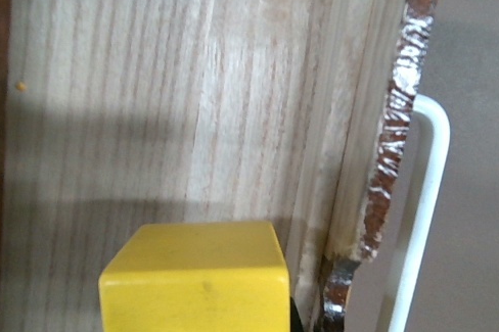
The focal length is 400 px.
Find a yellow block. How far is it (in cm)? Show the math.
Position in the image: (195, 293)
Endpoints: (102, 318), (288, 318)
Span in pixels = 288 - 102 = 186 px
Physical span ≈ 5.1 cm
Distance from the camera = focal length * physical span / span in pixels = 400 * 5.1 / 186 = 11.0 cm
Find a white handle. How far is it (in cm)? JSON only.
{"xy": [429, 113], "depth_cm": 15.9}
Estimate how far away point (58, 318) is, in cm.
21.1
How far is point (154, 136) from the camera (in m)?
0.194
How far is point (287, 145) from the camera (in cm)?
19.4
